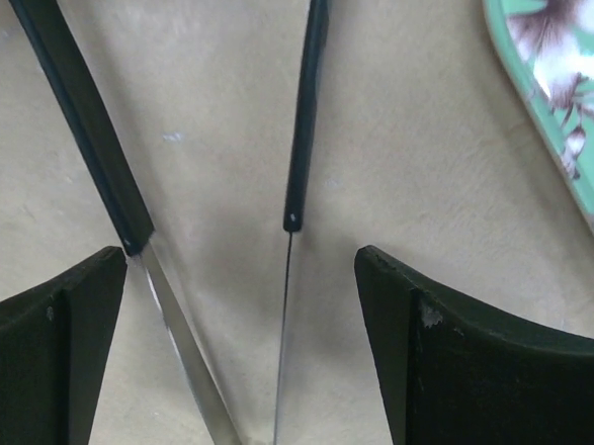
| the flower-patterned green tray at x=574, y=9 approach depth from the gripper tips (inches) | 1.6 |
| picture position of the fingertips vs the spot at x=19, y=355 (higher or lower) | higher |
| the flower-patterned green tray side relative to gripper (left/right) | right |
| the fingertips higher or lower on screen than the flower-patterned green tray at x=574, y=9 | lower |
